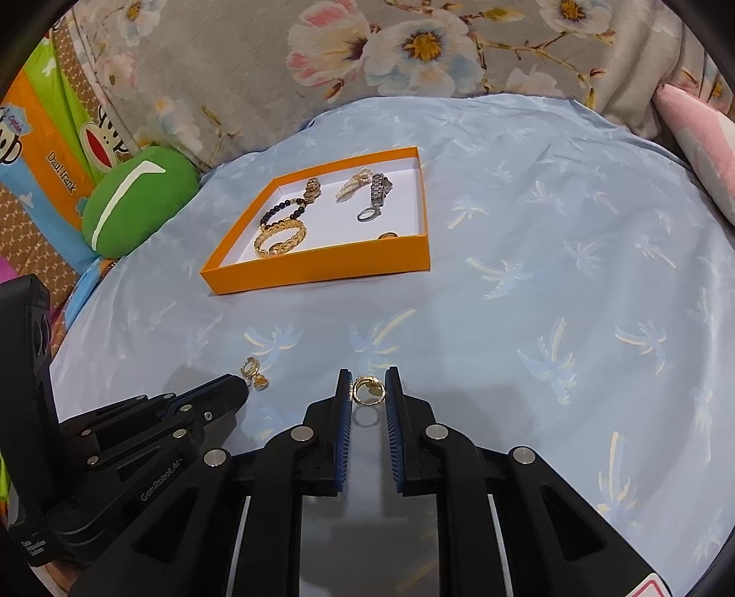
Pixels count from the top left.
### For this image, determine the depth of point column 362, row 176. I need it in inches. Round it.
around 13 inches

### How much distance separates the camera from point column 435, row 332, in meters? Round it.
around 0.17 meters

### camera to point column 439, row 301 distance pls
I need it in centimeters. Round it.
around 18 centimeters

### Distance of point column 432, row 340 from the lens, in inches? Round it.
around 7 inches

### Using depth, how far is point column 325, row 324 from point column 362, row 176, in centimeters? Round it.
around 22 centimeters

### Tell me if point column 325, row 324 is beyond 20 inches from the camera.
nope

